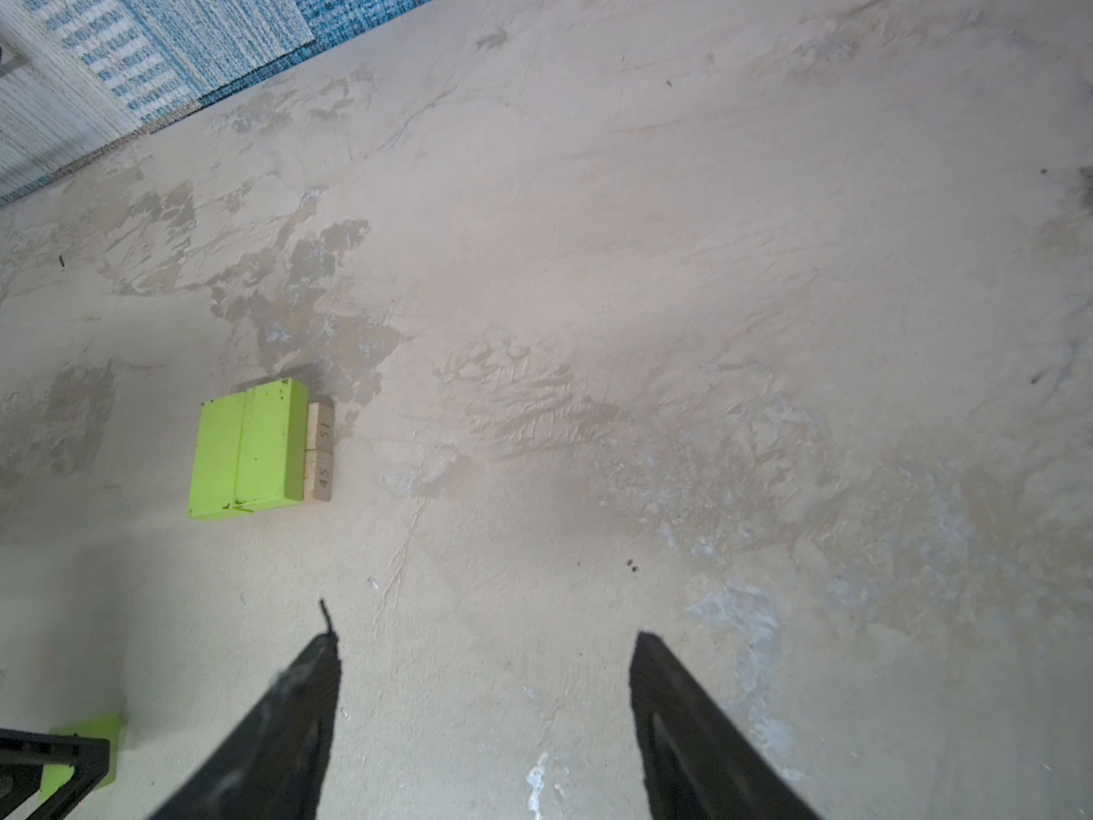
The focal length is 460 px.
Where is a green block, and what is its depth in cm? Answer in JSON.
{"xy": [271, 454], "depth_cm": 23.3}
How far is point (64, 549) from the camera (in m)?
0.300
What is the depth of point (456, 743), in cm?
19.4
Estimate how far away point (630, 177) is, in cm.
25.1
